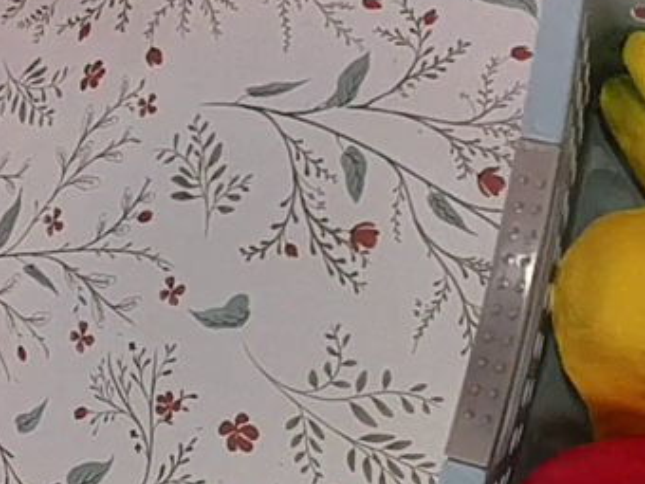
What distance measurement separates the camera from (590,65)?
196 mm

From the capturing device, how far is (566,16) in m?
0.154

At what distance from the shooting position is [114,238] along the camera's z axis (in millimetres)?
291

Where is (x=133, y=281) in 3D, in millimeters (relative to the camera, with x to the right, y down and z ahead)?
(-85, 17, 283)

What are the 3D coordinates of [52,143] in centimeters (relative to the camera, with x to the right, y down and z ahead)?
(-14.1, -5.3, 31.7)

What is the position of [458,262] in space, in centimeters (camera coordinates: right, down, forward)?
(5.0, 0.7, 23.6)

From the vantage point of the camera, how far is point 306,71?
27.4 centimetres

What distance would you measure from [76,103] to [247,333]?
15.8cm

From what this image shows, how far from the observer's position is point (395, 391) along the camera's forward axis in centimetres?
23.5

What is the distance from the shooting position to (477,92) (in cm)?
24.6

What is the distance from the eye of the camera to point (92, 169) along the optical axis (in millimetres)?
304

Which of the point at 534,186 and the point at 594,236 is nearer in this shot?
the point at 534,186

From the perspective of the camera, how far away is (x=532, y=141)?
152 millimetres

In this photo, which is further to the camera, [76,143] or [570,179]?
[76,143]

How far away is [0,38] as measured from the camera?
35.3cm

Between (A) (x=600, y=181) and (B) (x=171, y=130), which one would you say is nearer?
(A) (x=600, y=181)

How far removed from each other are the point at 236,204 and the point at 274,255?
29mm

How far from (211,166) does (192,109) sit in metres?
0.031

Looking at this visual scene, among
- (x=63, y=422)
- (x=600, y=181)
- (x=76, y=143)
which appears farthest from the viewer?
(x=76, y=143)

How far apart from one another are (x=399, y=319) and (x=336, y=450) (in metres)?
0.055

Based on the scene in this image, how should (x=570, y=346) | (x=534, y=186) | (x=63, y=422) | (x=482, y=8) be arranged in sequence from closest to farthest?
(x=534, y=186) < (x=570, y=346) < (x=482, y=8) < (x=63, y=422)

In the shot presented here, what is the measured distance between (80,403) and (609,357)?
0.230 meters

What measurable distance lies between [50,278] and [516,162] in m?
0.237
